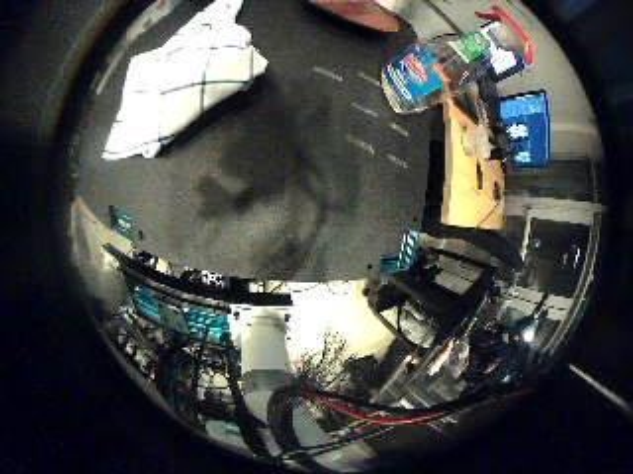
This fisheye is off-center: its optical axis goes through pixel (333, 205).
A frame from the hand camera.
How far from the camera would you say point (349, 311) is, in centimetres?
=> 119.9 centimetres or so.
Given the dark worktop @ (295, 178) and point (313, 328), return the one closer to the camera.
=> The dark worktop @ (295, 178) is closer to the camera.
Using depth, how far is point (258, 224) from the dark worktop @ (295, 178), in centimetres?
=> I get 7.4 centimetres.
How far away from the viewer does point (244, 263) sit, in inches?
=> Point (244, 263) sits about 6.3 inches away.
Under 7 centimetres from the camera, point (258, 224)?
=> No.
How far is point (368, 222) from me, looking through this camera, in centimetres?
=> I'd say 22.9 centimetres.
